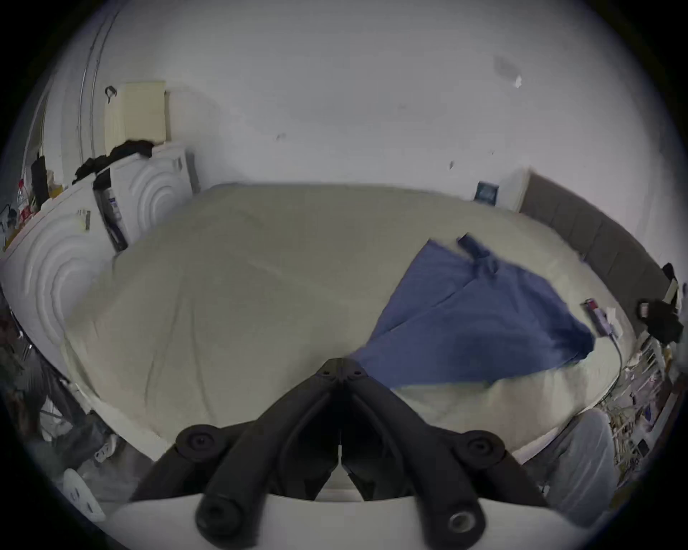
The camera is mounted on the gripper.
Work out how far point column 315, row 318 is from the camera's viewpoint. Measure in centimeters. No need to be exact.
25 cm

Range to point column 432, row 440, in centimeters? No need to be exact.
5 cm

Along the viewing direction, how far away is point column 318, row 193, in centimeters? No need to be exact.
51 cm

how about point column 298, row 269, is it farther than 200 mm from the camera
yes

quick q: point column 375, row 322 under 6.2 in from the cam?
no

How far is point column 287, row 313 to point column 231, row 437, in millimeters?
203 mm

